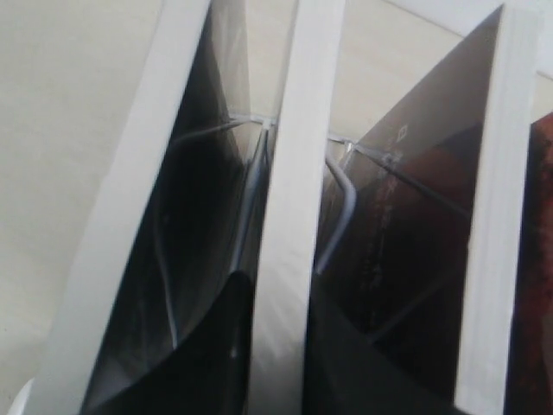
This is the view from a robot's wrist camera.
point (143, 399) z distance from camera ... 62 millimetres
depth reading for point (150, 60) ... 94 millimetres
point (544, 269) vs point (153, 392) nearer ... Point (153, 392)
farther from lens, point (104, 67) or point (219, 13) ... Point (104, 67)
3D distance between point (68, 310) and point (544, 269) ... 115 millimetres
